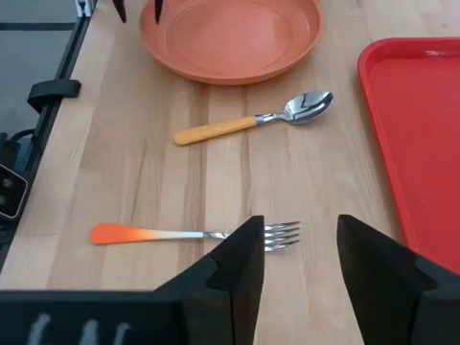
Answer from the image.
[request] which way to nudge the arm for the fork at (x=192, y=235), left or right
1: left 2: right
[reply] 1
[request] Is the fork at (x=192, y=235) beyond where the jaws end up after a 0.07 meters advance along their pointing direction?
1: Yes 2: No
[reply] 1
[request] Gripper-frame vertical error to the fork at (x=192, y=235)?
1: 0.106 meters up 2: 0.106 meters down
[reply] 2
